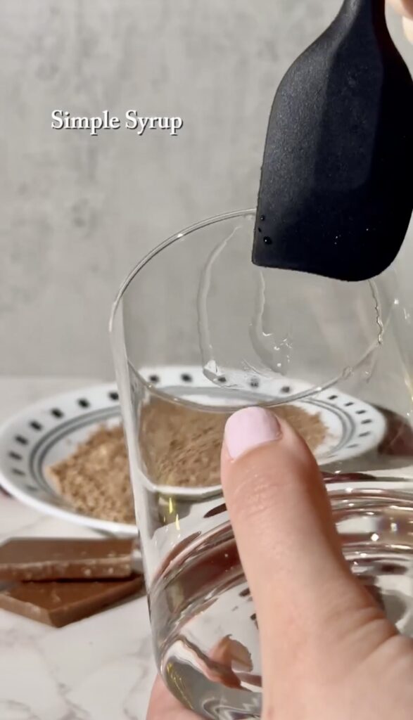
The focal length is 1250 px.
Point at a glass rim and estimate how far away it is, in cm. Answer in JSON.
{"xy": [154, 255], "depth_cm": 35.4}
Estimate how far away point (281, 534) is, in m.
0.28
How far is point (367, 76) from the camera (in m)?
0.32
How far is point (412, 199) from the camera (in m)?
0.34
